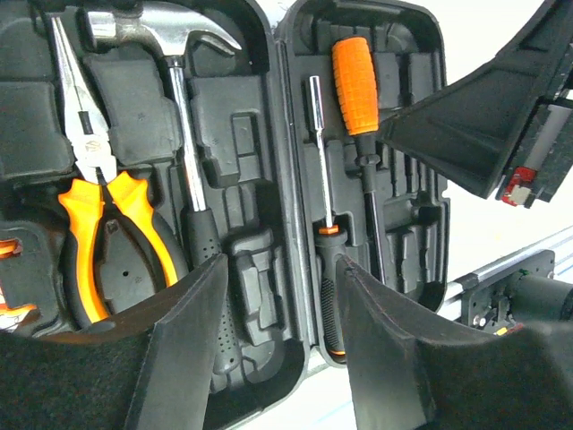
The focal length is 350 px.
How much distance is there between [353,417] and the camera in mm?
317

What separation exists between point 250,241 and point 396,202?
13.7cm

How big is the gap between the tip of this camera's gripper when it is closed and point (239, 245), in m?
0.071

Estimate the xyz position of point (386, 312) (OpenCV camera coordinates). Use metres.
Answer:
(0.024, 0.023, 0.086)

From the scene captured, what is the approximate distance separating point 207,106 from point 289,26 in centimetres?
6.6

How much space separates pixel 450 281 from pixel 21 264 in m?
0.372

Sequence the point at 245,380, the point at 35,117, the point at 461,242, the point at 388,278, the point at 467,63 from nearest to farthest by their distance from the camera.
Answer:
the point at 35,117 < the point at 245,380 < the point at 388,278 < the point at 467,63 < the point at 461,242

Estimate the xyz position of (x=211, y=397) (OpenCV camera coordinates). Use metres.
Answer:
(-0.051, 0.118, 0.230)

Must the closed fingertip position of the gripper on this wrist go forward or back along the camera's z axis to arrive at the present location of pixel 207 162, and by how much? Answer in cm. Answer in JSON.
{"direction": "forward", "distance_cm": 4.4}

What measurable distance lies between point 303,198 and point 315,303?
7.1 cm

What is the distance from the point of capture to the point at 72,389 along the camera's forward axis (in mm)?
49

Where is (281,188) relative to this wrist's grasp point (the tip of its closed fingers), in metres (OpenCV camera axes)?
(-0.001, -0.037, 0.060)

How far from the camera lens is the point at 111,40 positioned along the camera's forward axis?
0.160 metres

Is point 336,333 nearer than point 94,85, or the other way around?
point 94,85

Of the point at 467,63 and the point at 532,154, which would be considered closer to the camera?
the point at 532,154

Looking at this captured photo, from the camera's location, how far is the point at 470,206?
1.213 ft

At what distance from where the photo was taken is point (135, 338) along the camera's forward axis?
0.065 metres

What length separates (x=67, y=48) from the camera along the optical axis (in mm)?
153

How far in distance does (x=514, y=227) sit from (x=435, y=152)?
304mm

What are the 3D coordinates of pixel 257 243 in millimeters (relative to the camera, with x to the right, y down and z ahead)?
(-20, 15, 219)

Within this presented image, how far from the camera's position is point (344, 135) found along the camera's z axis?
24.8cm

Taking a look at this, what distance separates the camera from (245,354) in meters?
0.244

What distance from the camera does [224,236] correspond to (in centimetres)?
21.7

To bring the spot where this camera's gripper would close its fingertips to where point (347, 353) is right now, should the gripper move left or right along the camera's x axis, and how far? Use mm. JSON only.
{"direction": "right", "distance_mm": 25}

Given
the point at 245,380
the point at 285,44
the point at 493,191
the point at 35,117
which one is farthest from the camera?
the point at 245,380

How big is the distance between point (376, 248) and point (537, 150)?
0.441 feet

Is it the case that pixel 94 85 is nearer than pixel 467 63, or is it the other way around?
pixel 94 85
